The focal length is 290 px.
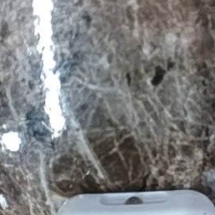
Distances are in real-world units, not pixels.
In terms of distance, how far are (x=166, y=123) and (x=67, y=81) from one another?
30 millimetres

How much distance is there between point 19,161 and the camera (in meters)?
0.09

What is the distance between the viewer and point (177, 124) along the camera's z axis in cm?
7.8

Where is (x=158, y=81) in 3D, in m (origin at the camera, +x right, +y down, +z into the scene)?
(0.014, -0.007, 0.076)

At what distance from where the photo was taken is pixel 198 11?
0.07 meters

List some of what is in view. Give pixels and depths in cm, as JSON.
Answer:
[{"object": "marble worktop", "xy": [159, 66], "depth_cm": 7.5}]

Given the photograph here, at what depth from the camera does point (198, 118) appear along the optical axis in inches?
3.03

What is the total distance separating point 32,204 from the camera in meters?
0.09

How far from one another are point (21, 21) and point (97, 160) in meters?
0.05

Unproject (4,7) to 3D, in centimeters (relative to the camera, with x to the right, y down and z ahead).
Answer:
(-3.0, -2.9, 7.6)

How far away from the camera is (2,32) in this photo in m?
0.08

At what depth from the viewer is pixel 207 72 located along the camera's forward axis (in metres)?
0.07

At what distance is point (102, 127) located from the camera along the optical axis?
81mm

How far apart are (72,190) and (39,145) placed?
0.02m
